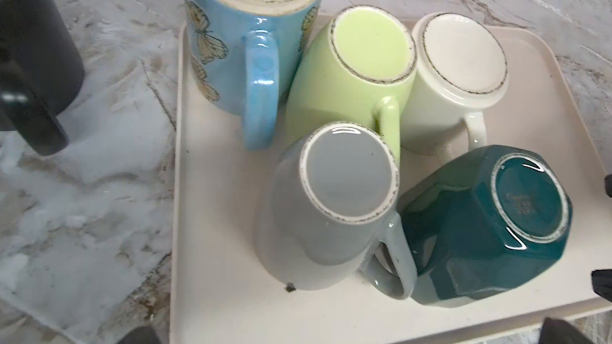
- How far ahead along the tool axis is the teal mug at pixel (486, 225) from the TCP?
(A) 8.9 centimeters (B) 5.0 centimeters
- A
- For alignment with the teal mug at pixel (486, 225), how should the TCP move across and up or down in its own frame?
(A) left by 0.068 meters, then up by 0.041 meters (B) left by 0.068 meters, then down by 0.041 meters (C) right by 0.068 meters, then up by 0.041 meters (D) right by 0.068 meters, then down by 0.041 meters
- D
